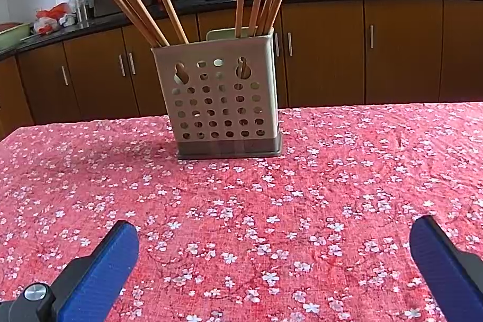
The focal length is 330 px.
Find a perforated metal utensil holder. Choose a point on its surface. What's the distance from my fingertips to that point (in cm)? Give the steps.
Where the fingertips would meet: pixel (277, 217), depth ≈ 12.9 cm
Perforated metal utensil holder: pixel (217, 86), depth ≈ 35.7 cm
Ahead = object depth − fingertip depth = 35.7 − 12.9 = 22.8 cm
Right of the fingertips ≈ -6.4 cm
Down from the fingertips ≈ -8.3 cm
Total distance = √(ahead² + right² + down²) = √(22.8² + (-6.4)² + (-8.3)²) = 25.1 cm
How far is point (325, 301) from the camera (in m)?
0.203
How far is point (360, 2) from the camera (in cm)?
139.2
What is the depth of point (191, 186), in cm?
34.6
